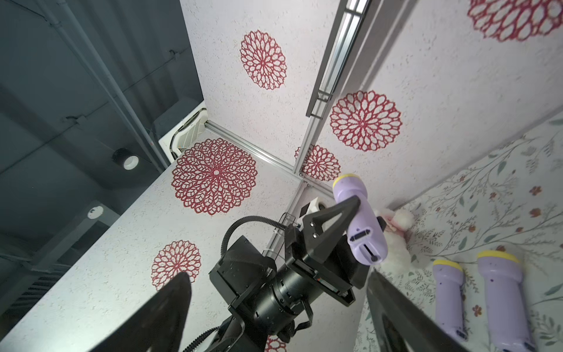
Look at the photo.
**Question:** Give the straight-line distance between the plug at (365,248) and the tool tip. No need to be exact.
**Answer:** about 5 inches

